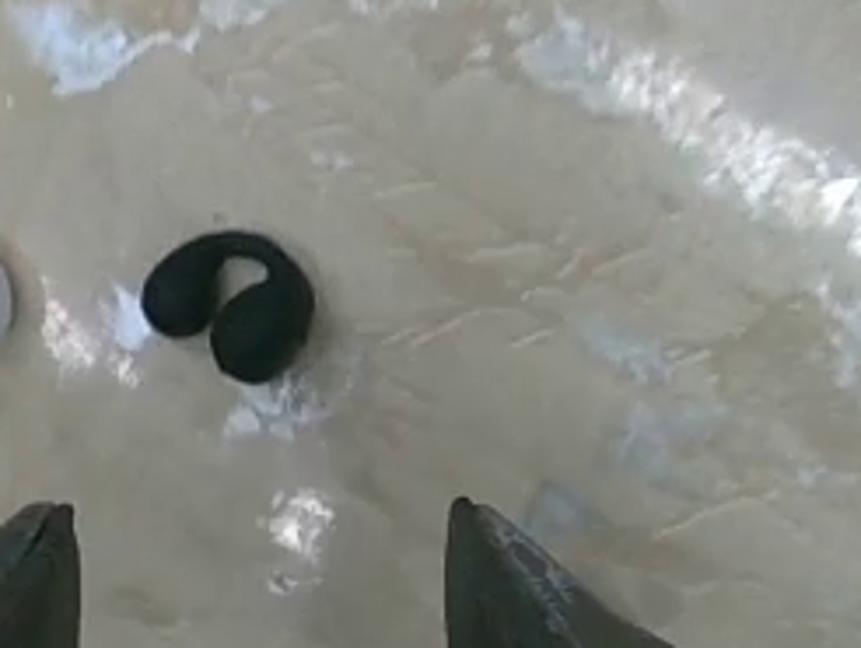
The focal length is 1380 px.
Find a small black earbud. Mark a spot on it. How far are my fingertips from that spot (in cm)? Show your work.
Where the fingertips would meet: at (256, 534), depth ~ 14.9 cm
Small black earbud: at (260, 327), depth ~ 21.5 cm
Ahead = object depth - fingertip depth = 21.5 - 14.9 = 6.6 cm
Right of the fingertips ~ 0.0 cm
Down from the fingertips ~ -2.4 cm
Straight-line distance = sqrt(ahead**2 + right**2 + down**2) = sqrt(6.6**2 + 0.0**2 + (-2.4)**2) = 7.0 cm
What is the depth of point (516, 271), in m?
0.217
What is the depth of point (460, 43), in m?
0.217
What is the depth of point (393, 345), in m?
0.222
